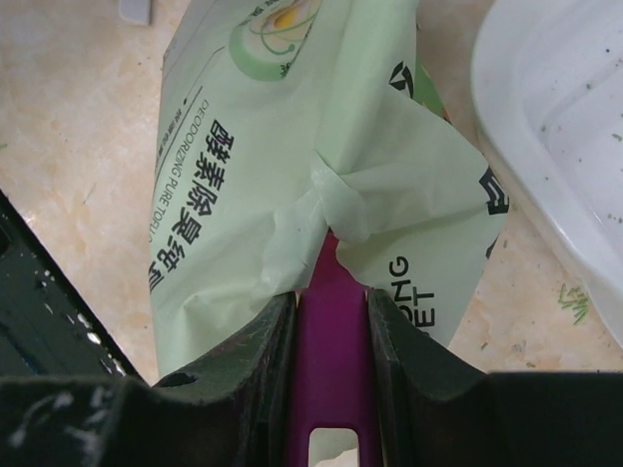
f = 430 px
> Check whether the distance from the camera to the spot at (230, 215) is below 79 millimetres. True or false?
false
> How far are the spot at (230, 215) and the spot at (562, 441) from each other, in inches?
~4.8 inches
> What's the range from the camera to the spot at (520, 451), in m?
~0.032 metres
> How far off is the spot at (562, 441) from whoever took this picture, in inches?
~1.2 inches
